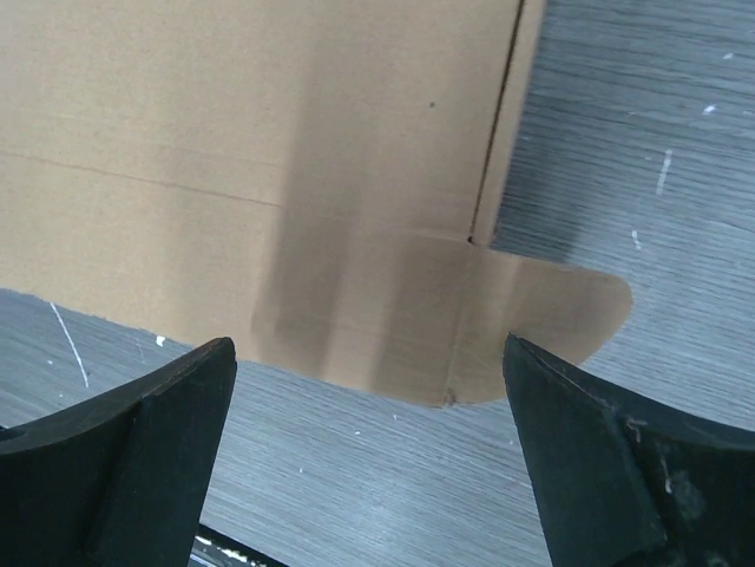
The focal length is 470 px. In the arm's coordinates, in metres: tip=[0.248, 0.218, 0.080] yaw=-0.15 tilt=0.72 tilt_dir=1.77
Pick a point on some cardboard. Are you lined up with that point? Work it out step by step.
Cardboard: pixel (274, 174)
Where the gripper would land if it went straight down: (365, 343)
Gap right in the picture ≈ -0.029 m
Gap up in the picture ≈ 0.053 m
Picture right, in the arm's axes = (cos(yaw), sin(yaw)) = (cos(-0.15), sin(-0.15)) = (0.989, -0.149)
Picture up, in the arm's axes = (-sin(yaw), cos(yaw)) = (0.149, 0.989)
Move = gap right × picture right + gap up × picture up = -0.029 × (0.989, -0.149) + 0.053 × (0.149, 0.989) = (-0.021, 0.057) m
New position = tip + move = (0.248, 0.218) + (-0.021, 0.057) = (0.227, 0.275) m
Distance to move = √((-0.021)² + 0.057²) = 0.061 m
Lined up (within 0.02 m)? 0.061 ≥ 0.02, so no
